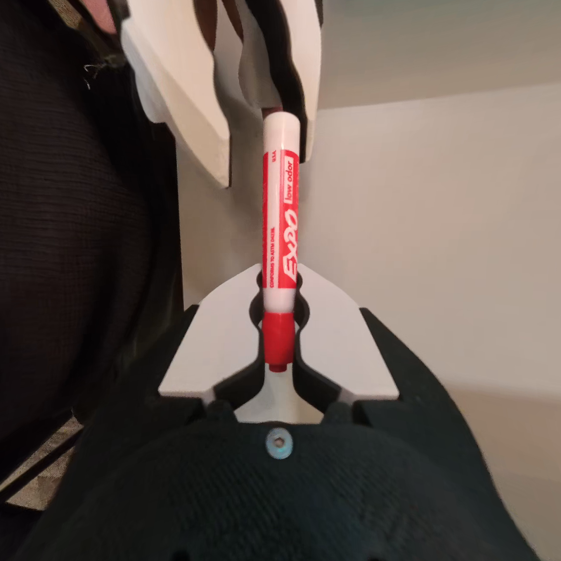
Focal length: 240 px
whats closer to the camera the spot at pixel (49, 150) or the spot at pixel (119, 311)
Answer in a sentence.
Comparing the spot at pixel (49, 150) with the spot at pixel (119, 311), the nearer to the camera is the spot at pixel (49, 150).
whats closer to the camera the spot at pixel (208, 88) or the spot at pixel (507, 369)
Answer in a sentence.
Comparing the spot at pixel (208, 88) with the spot at pixel (507, 369), the nearer to the camera is the spot at pixel (208, 88).
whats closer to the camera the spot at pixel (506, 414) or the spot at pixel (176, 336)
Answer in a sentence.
Comparing the spot at pixel (506, 414) with the spot at pixel (176, 336), the nearer to the camera is the spot at pixel (176, 336).
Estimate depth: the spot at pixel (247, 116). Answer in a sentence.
From the viewpoint of this photo, the spot at pixel (247, 116) is 18.5 cm away.
